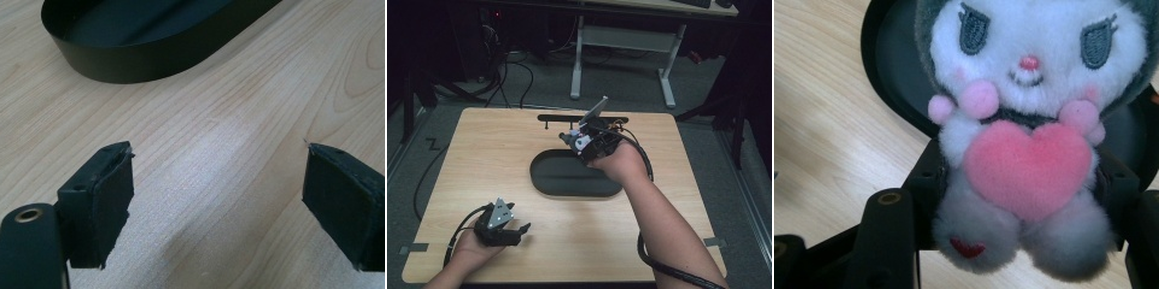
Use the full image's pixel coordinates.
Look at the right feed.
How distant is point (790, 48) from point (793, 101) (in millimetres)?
54

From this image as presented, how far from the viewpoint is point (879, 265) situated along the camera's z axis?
5.1cm

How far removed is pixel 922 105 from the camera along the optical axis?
265 millimetres

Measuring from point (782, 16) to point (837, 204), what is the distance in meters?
0.198

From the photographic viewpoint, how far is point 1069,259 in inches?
2.47

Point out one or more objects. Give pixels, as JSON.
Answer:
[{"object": "pink heart", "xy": [1024, 149]}]

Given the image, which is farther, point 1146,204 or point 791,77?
point 791,77

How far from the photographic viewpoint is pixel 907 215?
0.217ft

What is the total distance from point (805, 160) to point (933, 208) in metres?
0.253

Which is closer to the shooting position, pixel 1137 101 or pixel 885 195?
pixel 885 195

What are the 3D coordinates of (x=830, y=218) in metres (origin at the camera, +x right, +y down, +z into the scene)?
(-0.137, 0.075, 0.277)

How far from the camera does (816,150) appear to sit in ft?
0.914

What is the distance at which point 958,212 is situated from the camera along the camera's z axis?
0.237 ft

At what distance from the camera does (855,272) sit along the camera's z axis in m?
0.050

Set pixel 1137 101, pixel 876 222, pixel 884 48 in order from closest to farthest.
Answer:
pixel 876 222, pixel 1137 101, pixel 884 48

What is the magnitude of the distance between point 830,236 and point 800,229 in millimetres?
31

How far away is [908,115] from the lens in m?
0.260

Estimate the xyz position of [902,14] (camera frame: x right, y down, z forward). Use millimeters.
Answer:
(-63, -130, 266)
